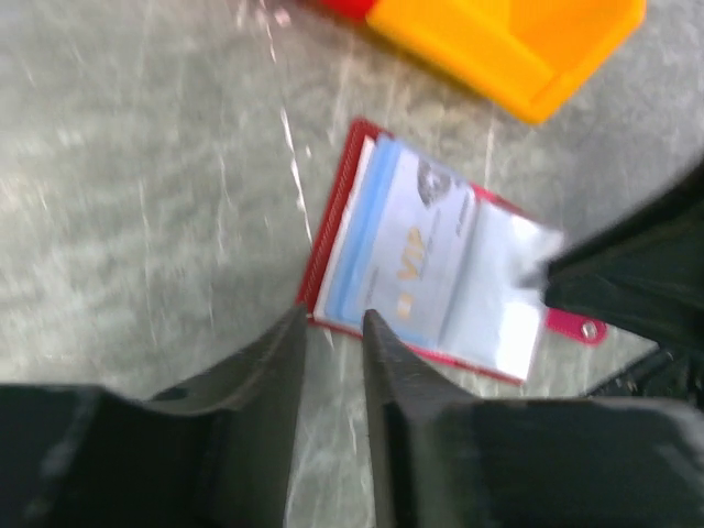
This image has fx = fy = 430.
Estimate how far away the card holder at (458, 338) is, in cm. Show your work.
Actual span ~ 10.4 cm
Edge pixels: (438, 359), (490, 192)
Apparent span = sqrt((490 - 438)**2 + (359 - 192)**2) = 175 px
Distance = focal length * actual span / apparent span = 430 * 10.4 / 175 = 25.6 cm
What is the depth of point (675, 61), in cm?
38.6
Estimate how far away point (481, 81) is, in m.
0.21
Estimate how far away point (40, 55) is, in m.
0.15
